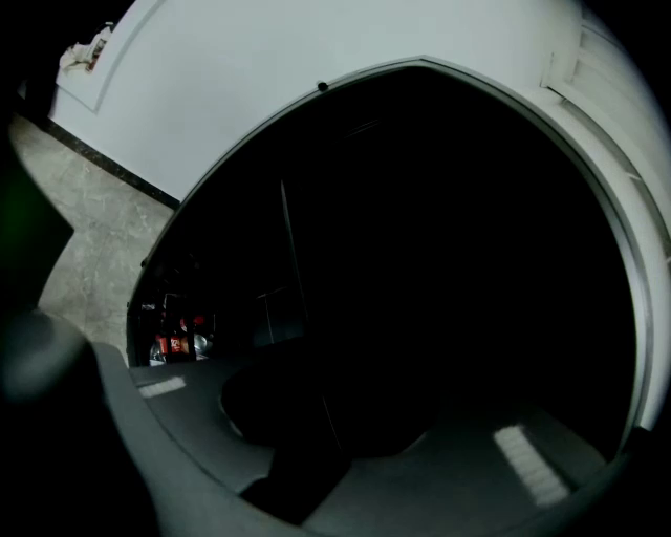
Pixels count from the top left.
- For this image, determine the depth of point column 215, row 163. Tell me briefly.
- The camera is separated from point column 215, row 163 by 108 mm.
